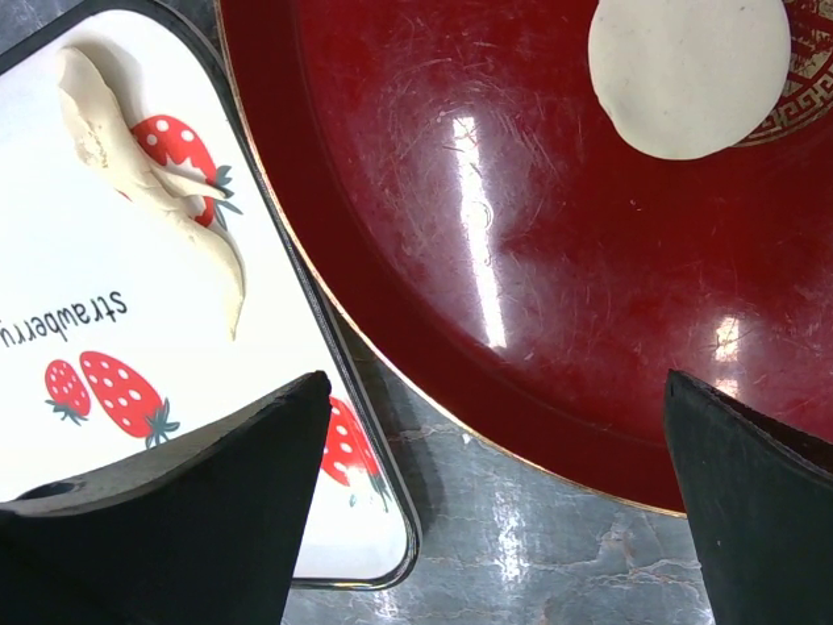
The distance from the fingertips to the dough seen at (686, 55) is 102 millimeters.
The distance separating the strawberry-print tray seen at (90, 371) from the fingertips is 262 millimeters.
Depth-wise, along the approach, the red plate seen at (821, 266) lies in front of the fingers by 37 millimeters.
In the photo, the red plate is found to the right of the gripper.
